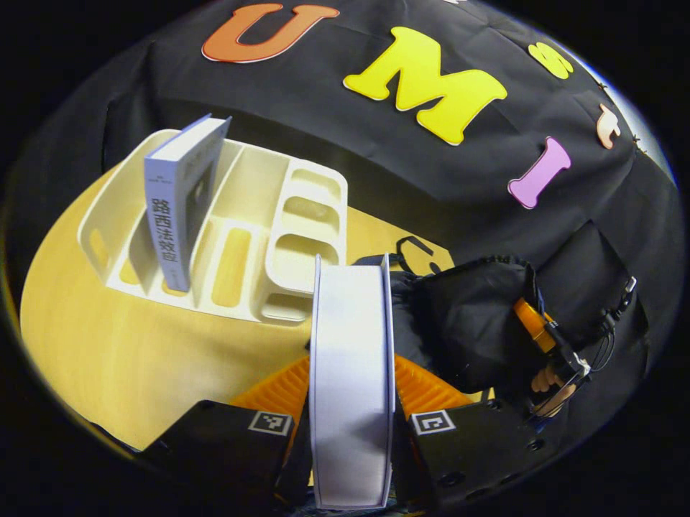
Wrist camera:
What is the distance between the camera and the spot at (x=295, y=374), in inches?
4.3 inches.

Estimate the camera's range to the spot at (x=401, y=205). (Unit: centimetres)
65.1 centimetres.

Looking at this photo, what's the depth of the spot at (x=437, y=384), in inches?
3.7 inches.

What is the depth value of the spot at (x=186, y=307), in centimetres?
26.5 centimetres.

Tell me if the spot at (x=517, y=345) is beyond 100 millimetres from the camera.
Yes.

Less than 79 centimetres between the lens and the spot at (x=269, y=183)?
Yes.

